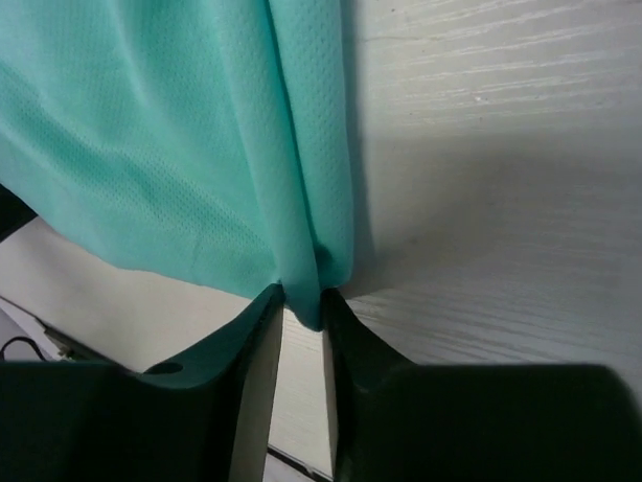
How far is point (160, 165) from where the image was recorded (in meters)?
0.142

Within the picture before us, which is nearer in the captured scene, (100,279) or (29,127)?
(29,127)

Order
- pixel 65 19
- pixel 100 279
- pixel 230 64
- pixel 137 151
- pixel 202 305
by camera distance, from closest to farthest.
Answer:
pixel 230 64 < pixel 65 19 < pixel 137 151 < pixel 202 305 < pixel 100 279

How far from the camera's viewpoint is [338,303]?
120mm

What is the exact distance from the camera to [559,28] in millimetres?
67

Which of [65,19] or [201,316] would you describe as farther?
[201,316]

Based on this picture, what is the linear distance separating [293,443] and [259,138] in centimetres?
25.5

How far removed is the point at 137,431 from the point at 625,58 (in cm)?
8.5

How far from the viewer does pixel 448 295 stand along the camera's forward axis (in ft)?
0.386

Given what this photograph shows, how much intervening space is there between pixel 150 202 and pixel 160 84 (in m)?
0.051

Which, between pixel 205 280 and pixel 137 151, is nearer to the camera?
pixel 137 151

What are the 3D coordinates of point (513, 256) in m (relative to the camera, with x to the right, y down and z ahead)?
(0.046, 0.004, 0.098)

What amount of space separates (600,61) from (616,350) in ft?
0.230

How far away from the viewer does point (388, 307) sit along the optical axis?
0.136 meters

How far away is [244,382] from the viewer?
0.234 feet

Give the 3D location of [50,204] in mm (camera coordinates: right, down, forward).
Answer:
(-131, -18, 197)

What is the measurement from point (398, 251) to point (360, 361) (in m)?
0.046

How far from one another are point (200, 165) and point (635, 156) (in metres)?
0.112

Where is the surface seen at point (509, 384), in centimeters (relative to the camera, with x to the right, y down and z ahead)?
(1.5, 1.2, 3.3)

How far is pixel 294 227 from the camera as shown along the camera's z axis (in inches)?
4.71

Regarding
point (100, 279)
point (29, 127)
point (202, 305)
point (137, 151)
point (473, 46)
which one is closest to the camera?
point (473, 46)

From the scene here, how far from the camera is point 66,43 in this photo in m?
0.127

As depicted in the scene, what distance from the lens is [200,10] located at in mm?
100
